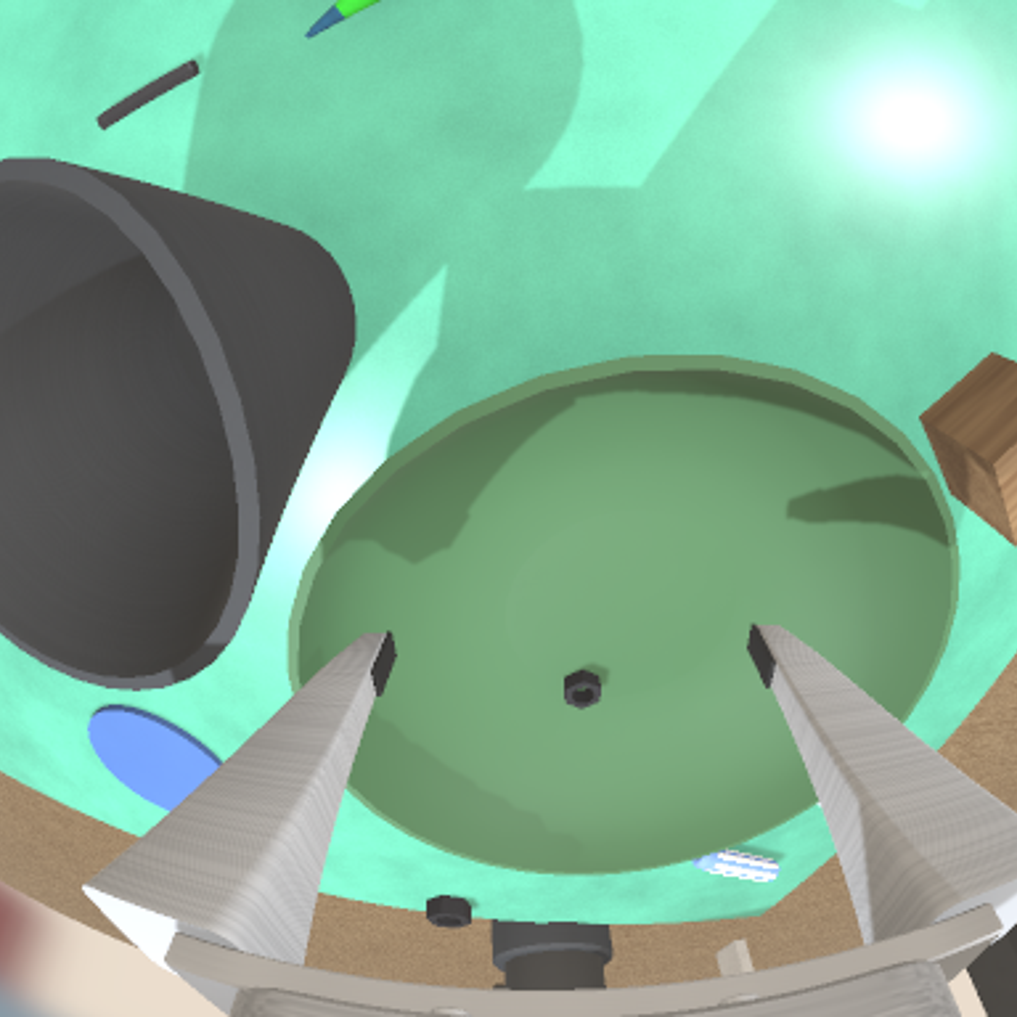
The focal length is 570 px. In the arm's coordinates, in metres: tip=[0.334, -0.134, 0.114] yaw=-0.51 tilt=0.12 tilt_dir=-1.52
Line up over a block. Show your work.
Block: at (1007, 443)
Going straight down, the gripper lands at: (560, 558)
Gap right in the image ≈ 0.131 m
Gap up in the image ≈ 0.051 m
Image right, in the arm's axes = (cos(yaw), sin(yaw)) = (cos(-0.51), sin(-0.51)) = (0.873, -0.488)
Image up, in the arm's axes = (-sin(yaw), cos(yaw)) = (0.488, 0.873)
Move = gap right × image right + gap up × image up = 0.131 × (0.873, -0.488) + 0.051 × (0.488, 0.873) = (0.139, -0.019) m
Target = tip + move = (0.334, -0.134) + (0.139, -0.019) = (0.473, -0.153) m
Length of the move = √(0.139² + (-0.019)²) = 0.140 m
Lined up before the move (within 0.02 m)? 0.140 ≥ 0.02, so no
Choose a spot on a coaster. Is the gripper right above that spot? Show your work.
Coaster: at (149, 753)
Going straight down, the gripper lands at: (560, 558)
Gap right in the image ≈ -0.209 m
Gap up in the image ≈ -0.110 m
Image right, in the arm's axes = (cos(yaw), sin(yaw)) = (cos(-0.51), sin(-0.51)) = (0.873, -0.488)
Image up, in the arm's axes = (-sin(yaw), cos(yaw)) = (0.488, 0.873)
Move = gap right × image right + gap up × image up = -0.209 × (0.873, -0.488) + (-0.110) × (0.488, 0.873) = (-0.236, 0.006) m
Target = tip + move = (0.334, -0.134) + (-0.236, 0.006) = (0.098, -0.128) m
Length of the move = √((-0.236)² + 0.006²) = 0.236 m
Lined up (within 0.02 m)? 0.236 ≥ 0.02, so no
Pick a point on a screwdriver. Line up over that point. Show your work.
Screwdriver: at (740, 864)
Going straight down, the gripper lands at: (560, 558)
Gap right in the image ≈ 0.102 m
Gap up in the image ≈ -0.221 m
Image right, in the arm's axes = (cos(yaw), sin(yaw)) = (cos(-0.51), sin(-0.51)) = (0.873, -0.488)
Image up, in the arm's axes = (-sin(yaw), cos(yaw)) = (0.488, 0.873)
Move = gap right × image right + gap up × image up = 0.102 × (0.873, -0.488) + (-0.221) × (0.488, 0.873) = (-0.019, -0.243) m
Target = tip + move = (0.334, -0.134) + (-0.019, -0.243) = (0.315, -0.377) m
Length of the move = √((-0.019)² + (-0.243)²) = 0.244 m
Lined up before the move (within 0.02 m)? 0.244 ≥ 0.02, so no
